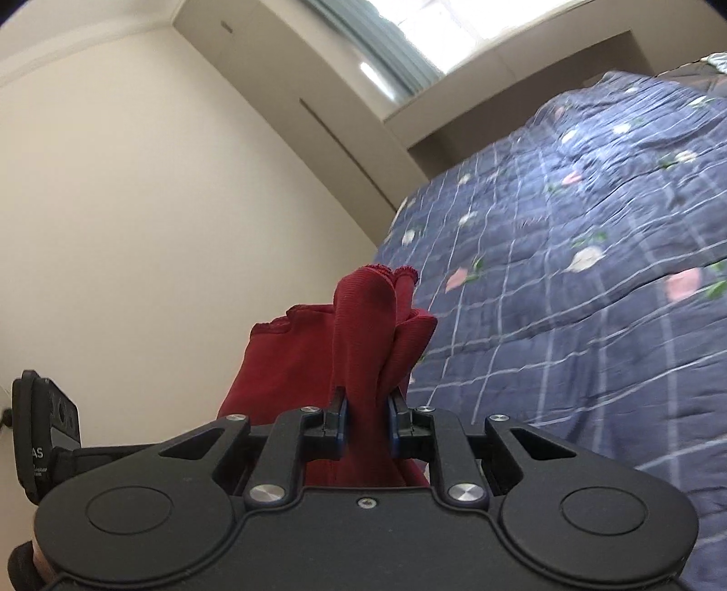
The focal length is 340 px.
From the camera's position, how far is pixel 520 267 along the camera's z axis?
1.457ft

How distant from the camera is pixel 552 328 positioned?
0.325 m

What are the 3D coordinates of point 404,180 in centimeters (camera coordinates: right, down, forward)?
(19.1, -70.2, 172.7)

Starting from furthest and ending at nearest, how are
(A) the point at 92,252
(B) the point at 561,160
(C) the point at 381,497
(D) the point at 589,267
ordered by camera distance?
(A) the point at 92,252, (B) the point at 561,160, (D) the point at 589,267, (C) the point at 381,497

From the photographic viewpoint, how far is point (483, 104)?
4.684 ft

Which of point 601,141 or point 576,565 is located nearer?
point 576,565

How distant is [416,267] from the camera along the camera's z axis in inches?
27.23

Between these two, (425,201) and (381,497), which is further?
(425,201)

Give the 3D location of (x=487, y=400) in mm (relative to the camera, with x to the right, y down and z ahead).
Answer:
(118, 88, 316)

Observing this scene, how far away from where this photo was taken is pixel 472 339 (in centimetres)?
40.6

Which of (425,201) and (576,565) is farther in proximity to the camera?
(425,201)

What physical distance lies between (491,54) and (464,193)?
92.9 cm

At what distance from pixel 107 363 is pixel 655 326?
4.399 feet

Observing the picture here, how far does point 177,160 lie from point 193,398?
105.6 centimetres

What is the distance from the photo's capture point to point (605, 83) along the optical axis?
2.180 ft

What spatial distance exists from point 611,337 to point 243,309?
1.331 meters

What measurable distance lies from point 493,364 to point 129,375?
114.6cm

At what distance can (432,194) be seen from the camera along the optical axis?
1.026 m

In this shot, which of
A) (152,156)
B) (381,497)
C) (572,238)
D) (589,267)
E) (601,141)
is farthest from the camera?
(152,156)

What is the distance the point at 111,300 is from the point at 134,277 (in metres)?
0.130

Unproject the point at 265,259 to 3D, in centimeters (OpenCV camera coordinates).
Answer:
(-47.4, -23.9, 150.0)

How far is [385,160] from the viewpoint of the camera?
5.517 ft

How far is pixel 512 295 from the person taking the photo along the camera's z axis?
16.26 inches
